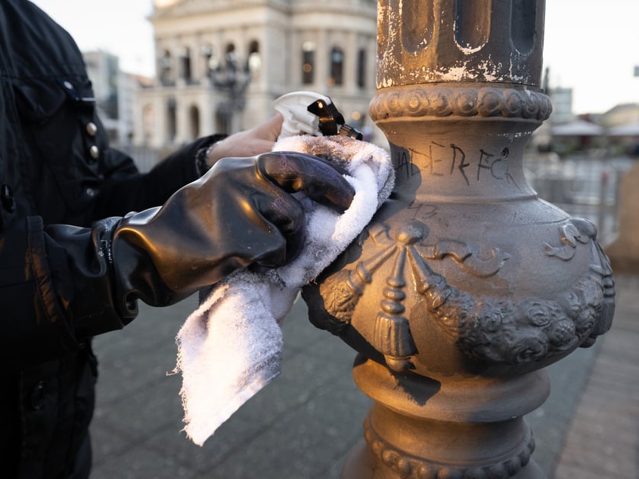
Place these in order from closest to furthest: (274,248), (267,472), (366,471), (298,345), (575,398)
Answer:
(274,248)
(366,471)
(267,472)
(575,398)
(298,345)

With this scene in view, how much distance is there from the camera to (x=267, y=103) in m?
38.3

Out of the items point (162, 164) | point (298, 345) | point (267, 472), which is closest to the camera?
point (162, 164)

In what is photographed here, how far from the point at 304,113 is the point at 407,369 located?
1.98ft

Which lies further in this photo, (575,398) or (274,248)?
(575,398)

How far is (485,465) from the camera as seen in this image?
3.42 ft

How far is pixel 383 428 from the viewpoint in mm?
1133

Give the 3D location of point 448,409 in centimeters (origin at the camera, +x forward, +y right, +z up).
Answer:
(99, 25, -33)

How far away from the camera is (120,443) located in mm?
2396

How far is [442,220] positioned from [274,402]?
2.13 metres

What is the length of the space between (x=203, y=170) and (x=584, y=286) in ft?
3.49

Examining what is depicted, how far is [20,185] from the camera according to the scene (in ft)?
4.03

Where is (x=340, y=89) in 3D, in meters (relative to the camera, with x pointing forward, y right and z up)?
(40.62, 1.67, 11.91)

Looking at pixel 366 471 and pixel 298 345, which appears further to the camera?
pixel 298 345

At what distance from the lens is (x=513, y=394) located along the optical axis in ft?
3.39

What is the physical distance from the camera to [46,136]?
1377mm

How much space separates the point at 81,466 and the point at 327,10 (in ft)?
135

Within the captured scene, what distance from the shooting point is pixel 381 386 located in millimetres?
1063

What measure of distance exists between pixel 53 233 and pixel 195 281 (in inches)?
11.1

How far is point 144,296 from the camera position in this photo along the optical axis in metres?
0.86

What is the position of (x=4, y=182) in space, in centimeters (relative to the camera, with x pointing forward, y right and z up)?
(113, -70, 13)

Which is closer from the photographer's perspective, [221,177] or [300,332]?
[221,177]

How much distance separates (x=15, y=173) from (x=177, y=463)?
5.08 feet
